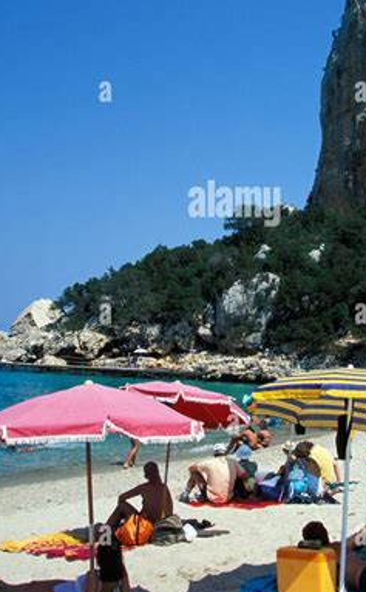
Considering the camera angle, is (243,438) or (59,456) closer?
(243,438)

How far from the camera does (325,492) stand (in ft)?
43.4

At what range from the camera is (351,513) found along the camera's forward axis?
11856 millimetres

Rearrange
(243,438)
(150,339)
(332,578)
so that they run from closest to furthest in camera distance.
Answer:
1. (332,578)
2. (243,438)
3. (150,339)

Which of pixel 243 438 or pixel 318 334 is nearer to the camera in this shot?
pixel 243 438

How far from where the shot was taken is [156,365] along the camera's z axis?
7134cm

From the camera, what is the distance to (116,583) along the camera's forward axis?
764 centimetres

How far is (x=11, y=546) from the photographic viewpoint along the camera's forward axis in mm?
10907

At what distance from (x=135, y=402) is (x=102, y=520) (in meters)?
6.08

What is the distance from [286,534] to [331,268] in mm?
55378

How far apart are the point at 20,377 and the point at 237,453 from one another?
5128 cm

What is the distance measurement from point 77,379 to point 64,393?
2283 inches

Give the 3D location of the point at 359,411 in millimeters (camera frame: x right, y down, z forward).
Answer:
(1701, 1114, 7492)

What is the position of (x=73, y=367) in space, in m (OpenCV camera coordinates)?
(-10.78, 6.96, 78.61)

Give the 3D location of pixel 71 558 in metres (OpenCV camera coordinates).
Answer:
(-1.39, 3.30, 10.17)

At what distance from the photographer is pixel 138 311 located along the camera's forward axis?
76.5 metres

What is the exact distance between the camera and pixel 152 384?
10.6 metres

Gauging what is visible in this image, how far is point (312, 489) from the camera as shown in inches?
515

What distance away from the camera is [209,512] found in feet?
41.4

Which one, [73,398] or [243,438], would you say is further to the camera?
[243,438]

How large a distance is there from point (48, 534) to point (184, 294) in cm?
6315

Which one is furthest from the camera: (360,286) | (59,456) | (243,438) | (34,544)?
(360,286)

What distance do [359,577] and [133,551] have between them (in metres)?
3.42
